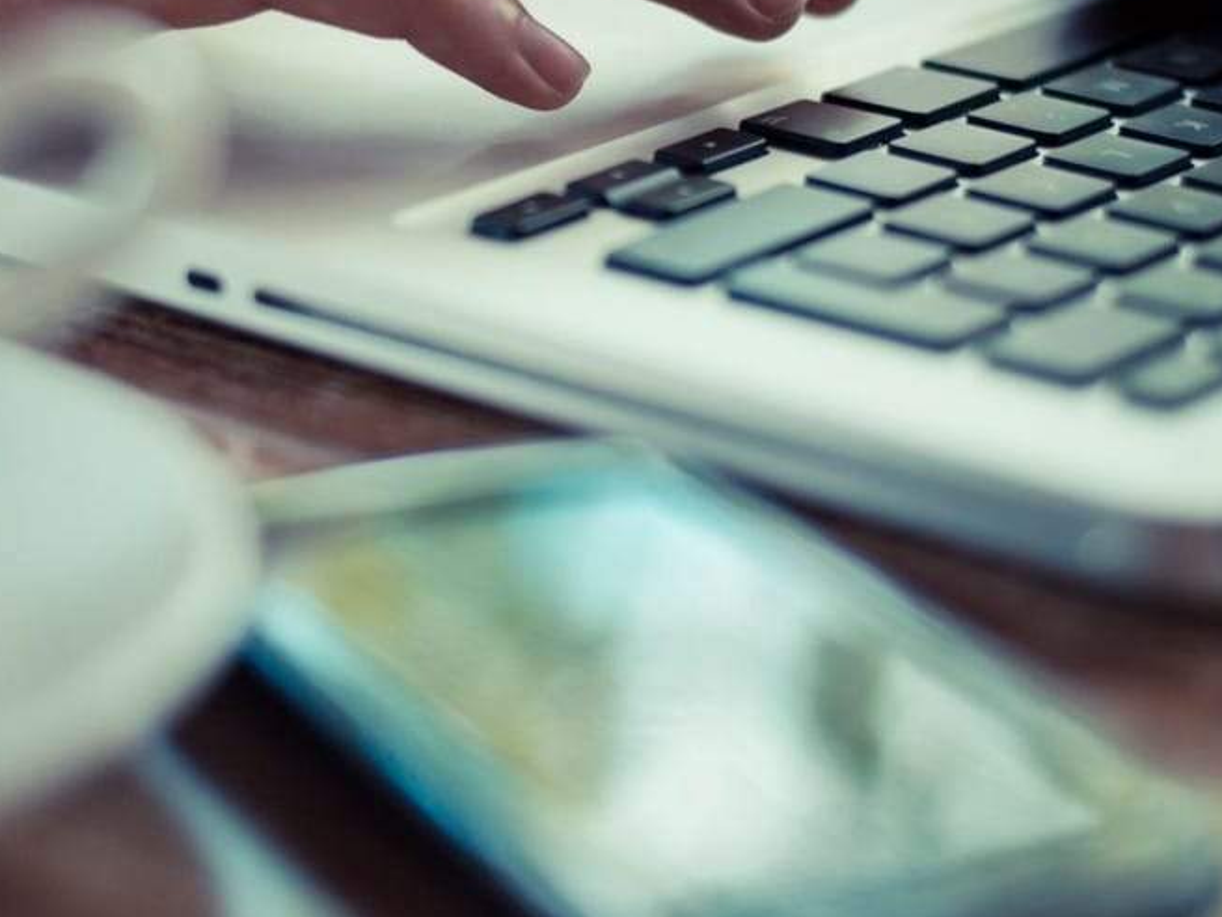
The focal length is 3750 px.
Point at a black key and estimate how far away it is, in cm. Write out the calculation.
Position in the image: (870, 304)
Opposite edges: (733, 278), (1001, 323)
Span in the image = √((1001 - 733)² + (323 - 278)²) = 272 px
True span ≈ 3.8 cm
Depth = focal length × true span / span in the image = 3750 × 3.8 / 272 = 52.4 cm
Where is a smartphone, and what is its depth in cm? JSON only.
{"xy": [716, 739], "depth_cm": 44.3}
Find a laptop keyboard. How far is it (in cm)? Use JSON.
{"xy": [1066, 200], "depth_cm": 56.7}
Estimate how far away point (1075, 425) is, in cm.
49.7
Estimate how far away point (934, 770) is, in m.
0.44
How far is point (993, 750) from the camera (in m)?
0.44
